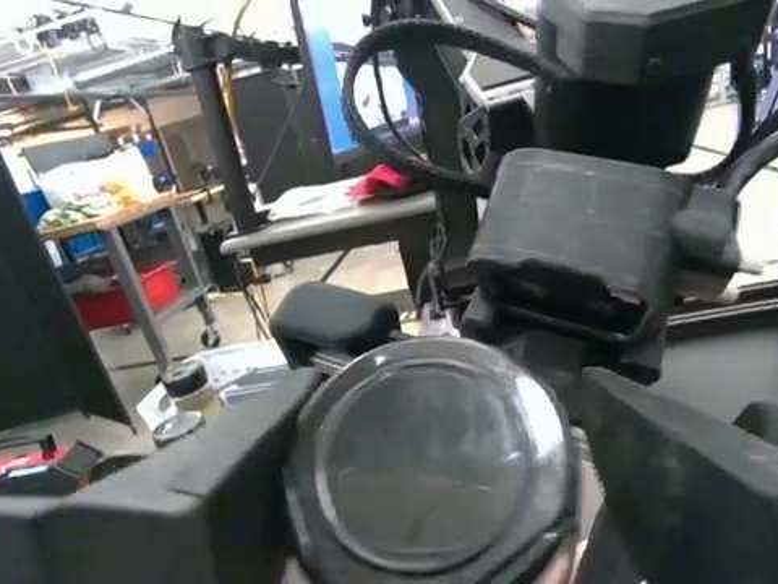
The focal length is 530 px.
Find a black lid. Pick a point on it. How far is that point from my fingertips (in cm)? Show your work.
Where the fingertips would meet: pixel (453, 388), depth ~ 11.0 cm
Black lid: pixel (185, 378), depth ~ 54.6 cm
Forward = object depth - fingertip depth = 54.6 - 11.0 = 43.6 cm
Right of the fingertips ~ -23.9 cm
Down from the fingertips ~ 6.6 cm
Total distance = sqrt(forward**2 + right**2 + down**2) = sqrt(43.6**2 + (-23.9)**2 + 6.6**2) = 50.2 cm
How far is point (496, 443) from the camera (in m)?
0.077
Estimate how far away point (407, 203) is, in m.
0.969
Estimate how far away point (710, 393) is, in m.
0.487
